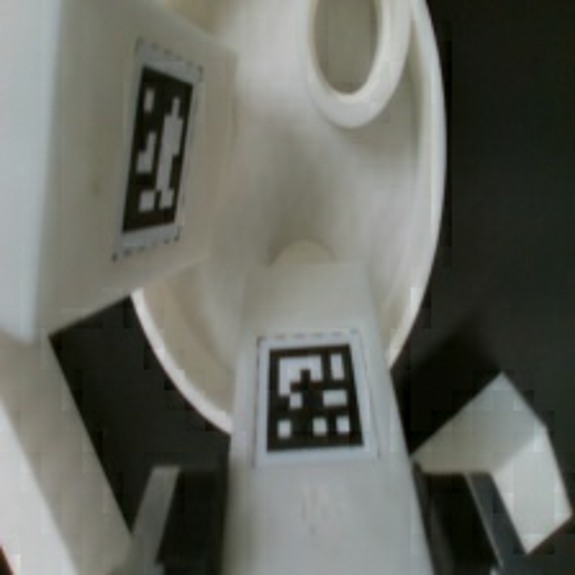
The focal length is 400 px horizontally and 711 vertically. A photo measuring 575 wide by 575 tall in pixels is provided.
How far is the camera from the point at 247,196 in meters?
0.14

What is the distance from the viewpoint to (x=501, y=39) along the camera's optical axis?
0.14 meters

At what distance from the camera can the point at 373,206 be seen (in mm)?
142

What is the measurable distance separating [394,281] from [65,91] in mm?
106

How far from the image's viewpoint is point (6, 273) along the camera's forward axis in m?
0.07

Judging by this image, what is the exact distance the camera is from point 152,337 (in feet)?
0.44

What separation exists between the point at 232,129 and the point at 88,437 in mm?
95

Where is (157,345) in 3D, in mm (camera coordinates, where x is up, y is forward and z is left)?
(-12, 135, 44)

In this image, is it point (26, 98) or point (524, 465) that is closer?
point (26, 98)

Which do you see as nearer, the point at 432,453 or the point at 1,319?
the point at 1,319

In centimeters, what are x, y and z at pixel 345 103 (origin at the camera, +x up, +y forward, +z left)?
(3.2, 12.8, -1.7)

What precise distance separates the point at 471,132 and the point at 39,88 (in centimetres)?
13.3

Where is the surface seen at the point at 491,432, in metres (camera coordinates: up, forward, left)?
(-0.029, 0.139, -0.068)

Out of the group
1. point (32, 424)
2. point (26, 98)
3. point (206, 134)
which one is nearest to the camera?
point (26, 98)

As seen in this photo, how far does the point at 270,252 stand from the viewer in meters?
0.15

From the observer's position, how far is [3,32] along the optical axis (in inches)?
2.63

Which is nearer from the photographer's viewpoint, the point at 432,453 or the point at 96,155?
the point at 96,155

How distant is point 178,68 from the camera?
0.337 feet

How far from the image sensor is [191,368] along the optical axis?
13.9cm

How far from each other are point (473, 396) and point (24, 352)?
0.17 metres

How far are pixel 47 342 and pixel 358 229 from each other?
125 millimetres

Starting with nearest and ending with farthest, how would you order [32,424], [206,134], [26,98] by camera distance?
[26,98]
[206,134]
[32,424]

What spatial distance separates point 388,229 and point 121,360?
0.11m
